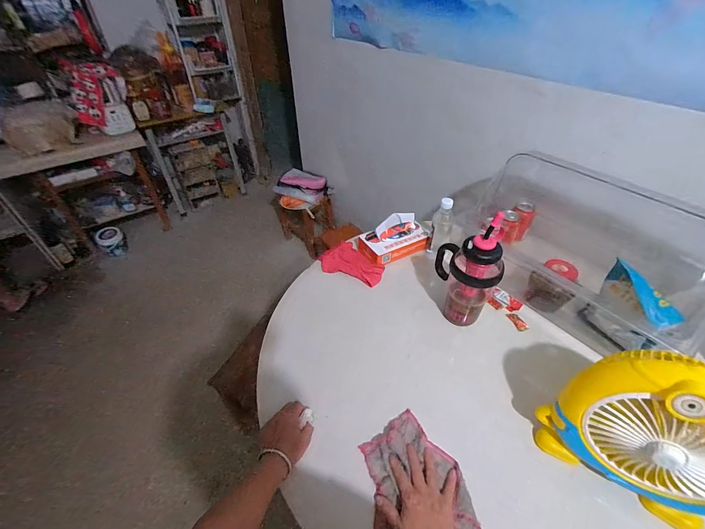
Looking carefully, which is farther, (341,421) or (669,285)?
(669,285)

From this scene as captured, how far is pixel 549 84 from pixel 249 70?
216.7 centimetres

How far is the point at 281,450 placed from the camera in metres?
0.568

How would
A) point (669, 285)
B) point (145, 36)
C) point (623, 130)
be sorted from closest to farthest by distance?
point (669, 285) < point (623, 130) < point (145, 36)

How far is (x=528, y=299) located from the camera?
2.745 ft

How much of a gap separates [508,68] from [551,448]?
972mm

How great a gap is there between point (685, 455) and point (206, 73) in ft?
9.044

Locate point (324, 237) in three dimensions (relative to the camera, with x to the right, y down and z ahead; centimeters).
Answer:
(-17.4, -16.9, 199.6)

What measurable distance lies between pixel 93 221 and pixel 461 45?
2555 mm

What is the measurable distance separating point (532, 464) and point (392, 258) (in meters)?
0.568

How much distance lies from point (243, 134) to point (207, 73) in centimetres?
47.5

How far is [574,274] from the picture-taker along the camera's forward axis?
2.461ft

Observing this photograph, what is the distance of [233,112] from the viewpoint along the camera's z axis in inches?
95.12

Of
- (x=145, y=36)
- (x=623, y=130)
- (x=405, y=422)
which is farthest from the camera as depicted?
(x=145, y=36)

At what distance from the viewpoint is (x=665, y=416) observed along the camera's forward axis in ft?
1.399

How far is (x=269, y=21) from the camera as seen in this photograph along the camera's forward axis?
7.510 feet

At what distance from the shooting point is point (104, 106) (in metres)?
1.799

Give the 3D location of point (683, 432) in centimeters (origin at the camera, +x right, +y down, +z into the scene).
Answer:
(43.1, 21.8, 41.8)

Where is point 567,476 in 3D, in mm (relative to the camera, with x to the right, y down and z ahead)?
(371, 366, 554)

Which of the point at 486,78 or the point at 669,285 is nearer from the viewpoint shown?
the point at 669,285

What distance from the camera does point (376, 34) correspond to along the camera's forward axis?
118.5cm

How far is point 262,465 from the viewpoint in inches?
20.93

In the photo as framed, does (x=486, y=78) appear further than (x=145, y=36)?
No
